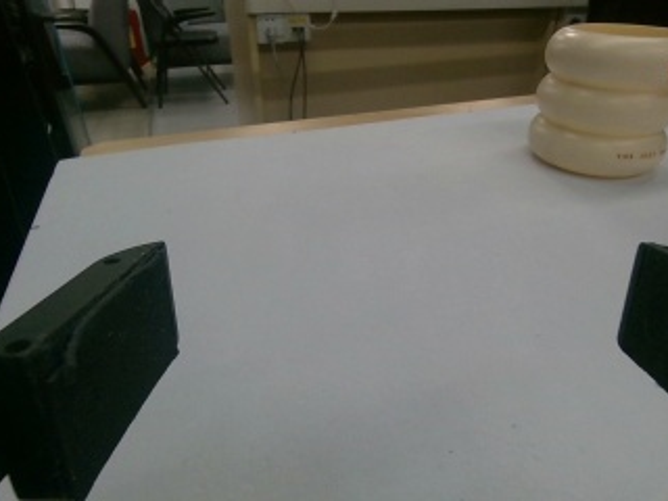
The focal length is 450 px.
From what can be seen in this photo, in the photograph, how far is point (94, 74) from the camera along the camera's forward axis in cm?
302.6

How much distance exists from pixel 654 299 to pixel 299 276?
0.584ft

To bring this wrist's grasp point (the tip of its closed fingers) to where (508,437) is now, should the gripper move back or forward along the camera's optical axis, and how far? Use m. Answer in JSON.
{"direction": "forward", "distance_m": 0.048}

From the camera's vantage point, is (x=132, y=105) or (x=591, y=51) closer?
(x=591, y=51)

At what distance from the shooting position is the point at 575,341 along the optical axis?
0.20m

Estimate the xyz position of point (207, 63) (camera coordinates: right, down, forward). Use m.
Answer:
(-0.915, -1.358, 3.312)

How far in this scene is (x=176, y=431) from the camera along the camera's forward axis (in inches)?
6.45

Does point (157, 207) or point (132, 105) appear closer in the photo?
point (157, 207)

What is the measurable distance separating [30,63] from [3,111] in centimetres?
14.0

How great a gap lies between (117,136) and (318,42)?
1.60 metres

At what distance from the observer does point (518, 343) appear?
19.9cm

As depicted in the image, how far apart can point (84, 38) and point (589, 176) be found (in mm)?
3439

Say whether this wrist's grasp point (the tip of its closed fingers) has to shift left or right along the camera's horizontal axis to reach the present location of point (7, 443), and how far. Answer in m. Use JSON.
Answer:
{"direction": "left", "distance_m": 0.055}

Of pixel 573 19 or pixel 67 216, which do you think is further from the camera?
pixel 573 19

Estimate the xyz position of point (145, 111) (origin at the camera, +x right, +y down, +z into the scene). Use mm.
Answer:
(-1247, -918, 3026)

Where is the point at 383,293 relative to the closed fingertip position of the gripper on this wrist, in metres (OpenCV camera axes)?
(0.012, 0.020, 0.120)

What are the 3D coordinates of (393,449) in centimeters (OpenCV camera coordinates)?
(2.1, 6.9, 15.7)

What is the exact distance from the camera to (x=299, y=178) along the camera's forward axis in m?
0.35

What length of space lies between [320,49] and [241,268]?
4.797ft

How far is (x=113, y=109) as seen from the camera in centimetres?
306.4

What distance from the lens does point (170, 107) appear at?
308.0 cm

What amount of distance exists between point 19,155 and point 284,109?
0.81m

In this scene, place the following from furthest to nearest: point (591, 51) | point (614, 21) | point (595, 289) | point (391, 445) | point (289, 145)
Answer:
1. point (614, 21)
2. point (289, 145)
3. point (591, 51)
4. point (595, 289)
5. point (391, 445)

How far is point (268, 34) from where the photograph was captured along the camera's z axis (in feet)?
4.85

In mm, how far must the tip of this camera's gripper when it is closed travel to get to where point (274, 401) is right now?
92

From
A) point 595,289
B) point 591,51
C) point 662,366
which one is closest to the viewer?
point 662,366

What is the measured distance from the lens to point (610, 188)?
0.33 m
